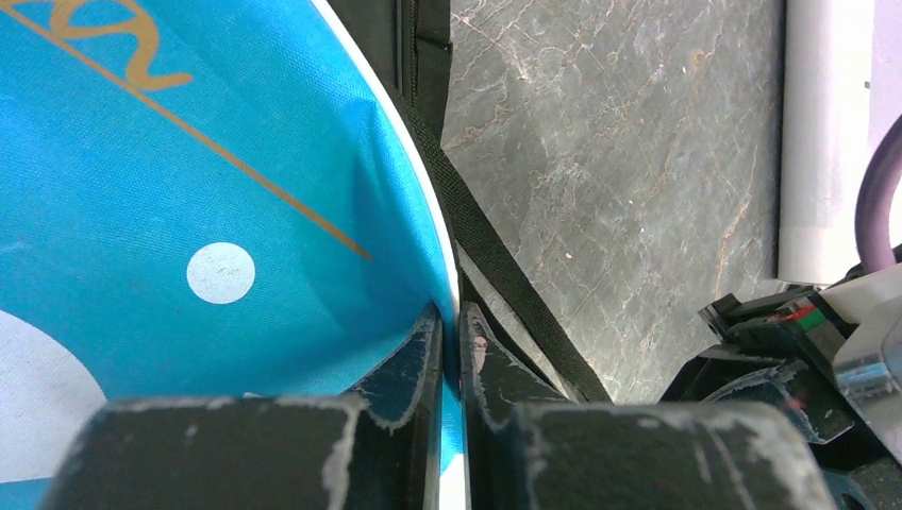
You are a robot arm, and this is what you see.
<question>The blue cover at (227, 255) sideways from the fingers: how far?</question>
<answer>left by 7.7 centimetres</answer>
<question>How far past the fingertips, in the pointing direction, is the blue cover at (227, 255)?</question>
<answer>2.0 centimetres</answer>
